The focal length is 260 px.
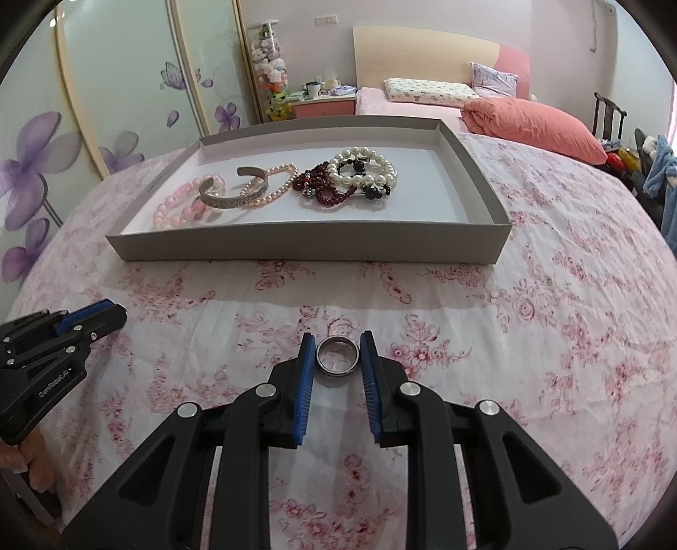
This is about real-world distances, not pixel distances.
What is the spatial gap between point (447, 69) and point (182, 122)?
1905 millimetres

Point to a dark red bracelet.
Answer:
(324, 186)

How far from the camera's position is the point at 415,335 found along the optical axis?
129 millimetres

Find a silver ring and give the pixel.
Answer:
(337, 361)

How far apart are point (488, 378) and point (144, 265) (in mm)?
266

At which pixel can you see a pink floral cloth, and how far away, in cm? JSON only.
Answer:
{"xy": [550, 296], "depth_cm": 13.1}

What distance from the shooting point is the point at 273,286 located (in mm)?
159

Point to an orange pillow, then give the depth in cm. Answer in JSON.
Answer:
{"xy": [538, 127], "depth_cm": 72.0}

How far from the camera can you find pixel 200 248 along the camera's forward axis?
16.5 cm

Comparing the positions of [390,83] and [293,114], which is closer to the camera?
[390,83]

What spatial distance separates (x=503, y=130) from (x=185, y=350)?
3.887ft

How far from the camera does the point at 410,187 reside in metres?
0.214

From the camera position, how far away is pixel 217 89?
127.6 centimetres

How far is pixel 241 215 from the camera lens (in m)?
0.208

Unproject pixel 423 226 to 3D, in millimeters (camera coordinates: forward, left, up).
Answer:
(133, -46, 26)

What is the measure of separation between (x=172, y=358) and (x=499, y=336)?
0.191m

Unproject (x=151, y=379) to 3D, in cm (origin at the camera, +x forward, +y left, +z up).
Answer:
(12.0, 11.5, -6.4)

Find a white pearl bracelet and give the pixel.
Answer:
(364, 169)

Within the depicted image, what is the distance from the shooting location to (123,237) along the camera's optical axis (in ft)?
0.530

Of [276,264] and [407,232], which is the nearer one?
[407,232]

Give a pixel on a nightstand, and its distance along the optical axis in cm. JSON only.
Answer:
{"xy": [324, 106], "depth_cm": 159.3}

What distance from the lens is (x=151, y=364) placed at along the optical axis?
127mm

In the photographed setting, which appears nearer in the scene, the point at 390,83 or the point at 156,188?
the point at 156,188
